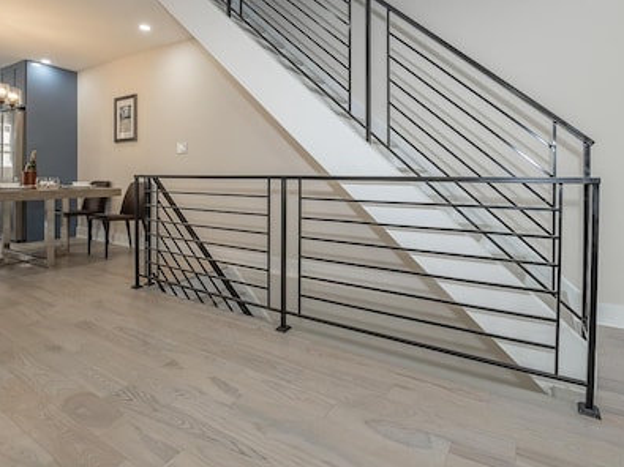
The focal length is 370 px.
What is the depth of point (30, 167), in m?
3.768
